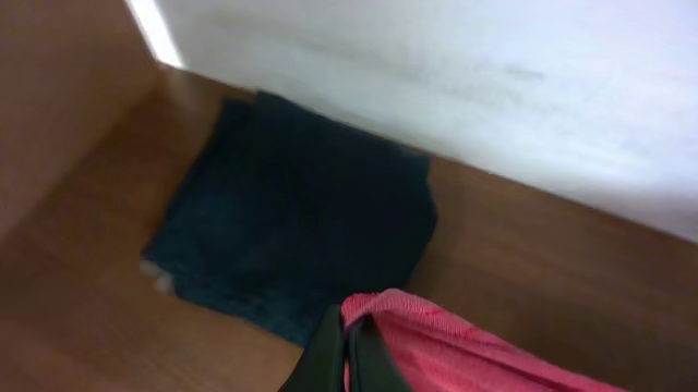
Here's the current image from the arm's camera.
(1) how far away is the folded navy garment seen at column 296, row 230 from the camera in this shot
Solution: 391 millimetres.
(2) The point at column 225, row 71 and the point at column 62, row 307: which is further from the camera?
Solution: The point at column 225, row 71.
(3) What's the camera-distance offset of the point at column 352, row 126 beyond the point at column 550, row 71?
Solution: 191 millimetres.
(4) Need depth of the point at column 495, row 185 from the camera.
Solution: 508 millimetres.
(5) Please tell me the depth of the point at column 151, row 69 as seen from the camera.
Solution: 542 millimetres.
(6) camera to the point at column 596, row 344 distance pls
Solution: 399 millimetres.
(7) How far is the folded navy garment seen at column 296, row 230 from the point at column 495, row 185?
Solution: 298 millimetres.
